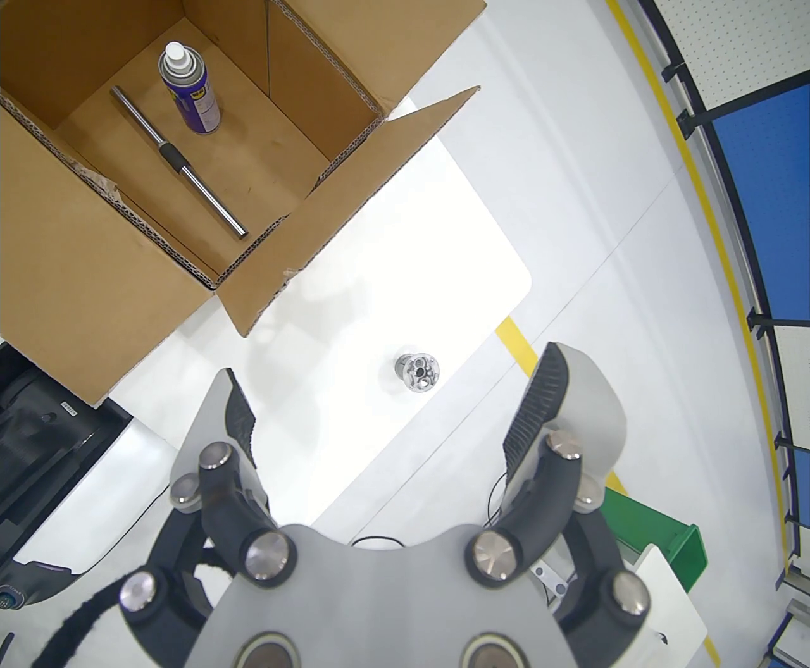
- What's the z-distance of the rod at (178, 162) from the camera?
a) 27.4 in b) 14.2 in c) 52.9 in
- b) 14.2 in
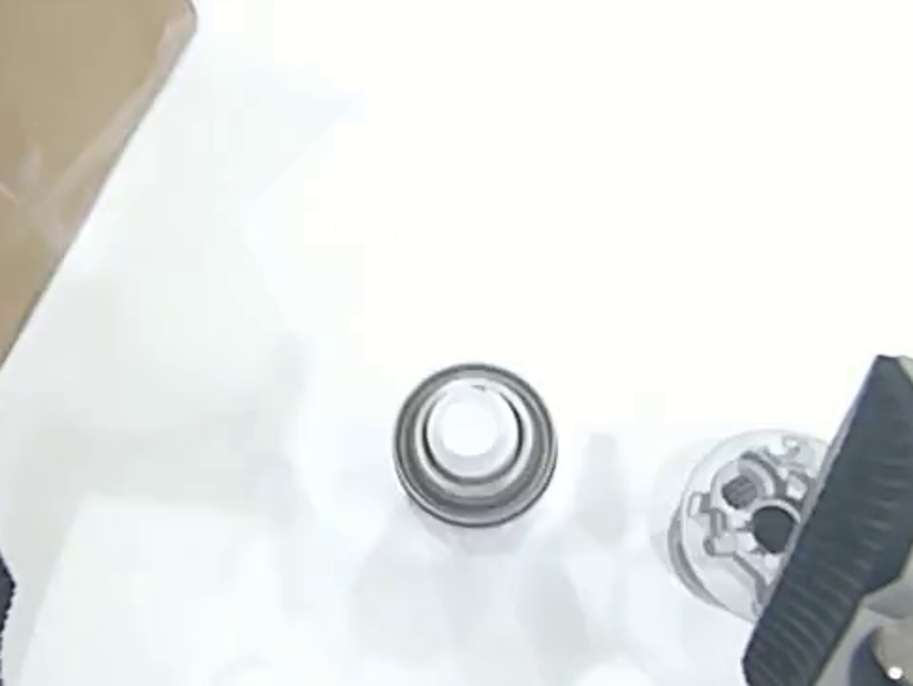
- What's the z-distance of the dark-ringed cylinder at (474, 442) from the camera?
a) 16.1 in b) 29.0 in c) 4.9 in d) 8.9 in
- d) 8.9 in
